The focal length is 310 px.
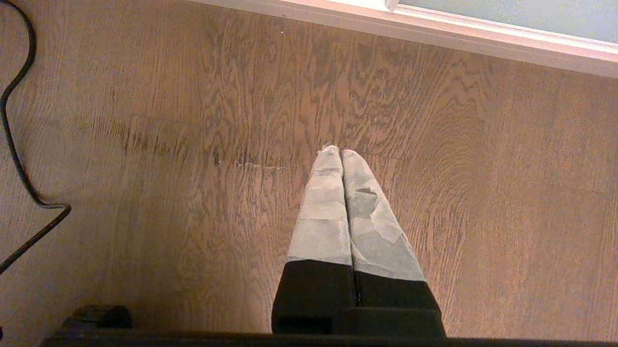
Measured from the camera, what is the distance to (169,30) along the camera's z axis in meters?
0.563

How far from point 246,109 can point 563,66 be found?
59.1 centimetres

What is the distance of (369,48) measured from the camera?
1.878 ft

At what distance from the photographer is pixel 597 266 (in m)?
0.602

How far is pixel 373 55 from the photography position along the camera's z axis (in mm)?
573

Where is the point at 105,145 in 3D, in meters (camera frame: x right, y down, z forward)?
(-0.374, -0.053, 0.566)

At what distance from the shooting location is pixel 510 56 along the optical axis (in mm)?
570

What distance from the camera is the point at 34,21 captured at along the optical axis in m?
0.555

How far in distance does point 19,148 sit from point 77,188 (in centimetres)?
12.6

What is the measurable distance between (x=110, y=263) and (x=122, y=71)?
1.160 feet

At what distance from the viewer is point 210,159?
57.2cm

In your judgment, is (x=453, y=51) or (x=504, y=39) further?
(x=453, y=51)

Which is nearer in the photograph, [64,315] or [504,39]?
[504,39]

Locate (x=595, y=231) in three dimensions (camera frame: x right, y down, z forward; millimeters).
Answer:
(553, 110, 599)

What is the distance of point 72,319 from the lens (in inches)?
19.61

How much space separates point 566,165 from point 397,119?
34.1 cm

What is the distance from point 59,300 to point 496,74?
0.918 meters

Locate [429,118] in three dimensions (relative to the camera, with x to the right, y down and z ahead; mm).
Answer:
(222, -104, 580)

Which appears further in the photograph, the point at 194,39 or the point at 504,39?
the point at 194,39

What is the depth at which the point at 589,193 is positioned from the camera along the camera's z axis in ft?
1.957

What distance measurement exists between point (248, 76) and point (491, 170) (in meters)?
0.486
